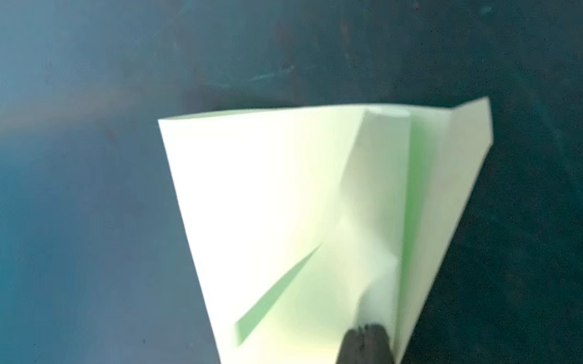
more distant of the paper plane seen at (299, 198) / the surface at (500, 306) = The paper plane seen at (299, 198)
distant one of the surface at (212, 204), the surface at (423, 48) = The surface at (212, 204)
foreground pick, the surface at (286, 359) vs the surface at (151, 221) = The surface at (286, 359)
the surface at (230, 171) z-depth = 11.1 cm
depth to the surface at (244, 301) = 12.8 cm
